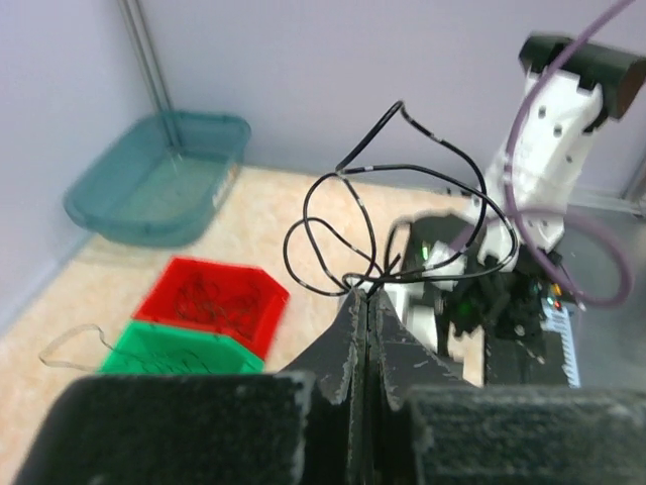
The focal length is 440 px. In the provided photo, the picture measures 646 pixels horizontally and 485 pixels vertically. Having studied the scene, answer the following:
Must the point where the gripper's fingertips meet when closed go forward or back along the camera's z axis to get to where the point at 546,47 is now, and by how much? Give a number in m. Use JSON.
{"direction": "forward", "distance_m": 0.214}

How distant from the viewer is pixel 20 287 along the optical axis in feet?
2.46

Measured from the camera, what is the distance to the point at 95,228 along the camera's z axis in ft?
2.47

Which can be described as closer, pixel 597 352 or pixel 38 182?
pixel 597 352

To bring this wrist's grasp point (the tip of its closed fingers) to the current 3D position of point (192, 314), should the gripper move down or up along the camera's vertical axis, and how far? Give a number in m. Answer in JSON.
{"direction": "down", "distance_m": 0.092}

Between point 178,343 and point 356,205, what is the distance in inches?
16.91

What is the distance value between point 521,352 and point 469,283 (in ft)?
1.06

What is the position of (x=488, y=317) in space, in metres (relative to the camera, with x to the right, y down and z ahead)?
(0.154, 0.070, 0.393)

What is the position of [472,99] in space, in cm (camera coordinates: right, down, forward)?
(28.8, -27.4, 80.9)

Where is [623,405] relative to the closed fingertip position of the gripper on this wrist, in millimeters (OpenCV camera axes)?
(8, -6, -116)

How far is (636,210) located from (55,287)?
1079 mm

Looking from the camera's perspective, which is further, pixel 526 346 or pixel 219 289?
pixel 219 289

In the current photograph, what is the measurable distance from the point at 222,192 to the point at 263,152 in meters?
0.20

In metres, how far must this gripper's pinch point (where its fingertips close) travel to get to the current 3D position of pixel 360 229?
0.67

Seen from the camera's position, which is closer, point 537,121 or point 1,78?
point 537,121

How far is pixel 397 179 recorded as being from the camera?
0.94 metres

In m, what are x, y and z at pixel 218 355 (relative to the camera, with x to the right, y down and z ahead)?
(-0.135, 0.148, 0.590)

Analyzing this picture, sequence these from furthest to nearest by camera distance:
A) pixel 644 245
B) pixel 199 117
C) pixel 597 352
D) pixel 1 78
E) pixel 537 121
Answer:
pixel 199 117
pixel 644 245
pixel 1 78
pixel 597 352
pixel 537 121

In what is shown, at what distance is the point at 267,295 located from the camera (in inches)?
26.59

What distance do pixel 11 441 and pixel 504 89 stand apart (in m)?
0.92

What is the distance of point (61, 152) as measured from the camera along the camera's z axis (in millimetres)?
786

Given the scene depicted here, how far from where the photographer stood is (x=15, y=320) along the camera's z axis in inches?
28.02

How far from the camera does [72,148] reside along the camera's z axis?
810mm

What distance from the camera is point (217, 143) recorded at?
100.1 cm

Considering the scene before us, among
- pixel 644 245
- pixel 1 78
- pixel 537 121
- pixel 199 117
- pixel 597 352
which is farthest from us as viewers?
pixel 199 117

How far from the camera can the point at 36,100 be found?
72.8 cm

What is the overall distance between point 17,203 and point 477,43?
2.621 ft
